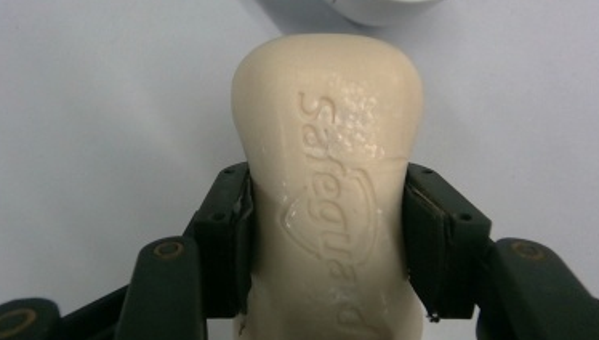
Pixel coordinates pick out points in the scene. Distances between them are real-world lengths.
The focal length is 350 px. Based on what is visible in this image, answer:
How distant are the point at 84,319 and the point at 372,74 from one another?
7.6 cm

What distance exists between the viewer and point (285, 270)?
7.9 cm

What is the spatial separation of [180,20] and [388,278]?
0.529 ft

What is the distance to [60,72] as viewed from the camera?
167 mm

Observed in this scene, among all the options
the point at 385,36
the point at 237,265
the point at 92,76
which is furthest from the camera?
the point at 385,36

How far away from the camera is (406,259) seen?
0.09 metres

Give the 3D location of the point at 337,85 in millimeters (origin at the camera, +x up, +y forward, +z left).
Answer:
(19, 79, -9)

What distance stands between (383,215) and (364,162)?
0.044 ft

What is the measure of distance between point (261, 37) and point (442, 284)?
0.496 ft

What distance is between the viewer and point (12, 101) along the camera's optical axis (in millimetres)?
165

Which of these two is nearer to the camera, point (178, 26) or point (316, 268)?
point (316, 268)

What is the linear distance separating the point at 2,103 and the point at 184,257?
0.16 meters

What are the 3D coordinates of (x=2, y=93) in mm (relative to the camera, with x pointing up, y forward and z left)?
(37, 165, 143)

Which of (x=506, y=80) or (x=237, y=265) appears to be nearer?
(x=237, y=265)

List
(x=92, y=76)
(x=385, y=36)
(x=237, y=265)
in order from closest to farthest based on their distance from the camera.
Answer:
(x=237, y=265), (x=92, y=76), (x=385, y=36)

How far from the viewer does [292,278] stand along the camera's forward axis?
0.08 m

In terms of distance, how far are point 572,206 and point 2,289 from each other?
29.9cm

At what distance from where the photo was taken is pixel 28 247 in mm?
161

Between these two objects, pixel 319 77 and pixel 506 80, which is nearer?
pixel 319 77

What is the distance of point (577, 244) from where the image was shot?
0.656ft

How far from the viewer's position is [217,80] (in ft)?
0.58

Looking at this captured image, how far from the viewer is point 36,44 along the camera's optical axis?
167mm

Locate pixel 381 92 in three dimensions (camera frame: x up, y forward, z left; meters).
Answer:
(0.018, 0.082, -0.019)
